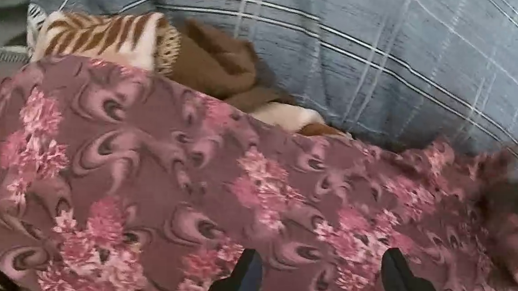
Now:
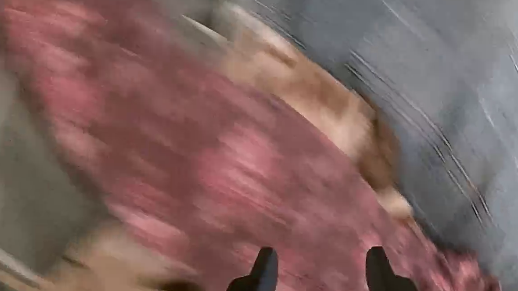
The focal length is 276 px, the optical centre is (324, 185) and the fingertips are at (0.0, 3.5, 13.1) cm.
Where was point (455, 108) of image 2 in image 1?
out of view
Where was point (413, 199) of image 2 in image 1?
[309, 101]
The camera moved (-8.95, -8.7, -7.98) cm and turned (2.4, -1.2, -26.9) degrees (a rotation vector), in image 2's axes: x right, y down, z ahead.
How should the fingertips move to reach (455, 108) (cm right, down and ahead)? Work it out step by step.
Match in image 1: out of view, so can't triangulate
Depth by eye ≈ 29.2 cm
Right of the camera ≈ 15.6 cm
Down from the camera ≈ -9.1 cm
From the fingertips = (right, down, depth) - fingertips = (15.6, -9.1, 29.2) - (0.0, 3.5, 13.1) = (15.6, -12.6, 16.1) cm
Between the fingers? no
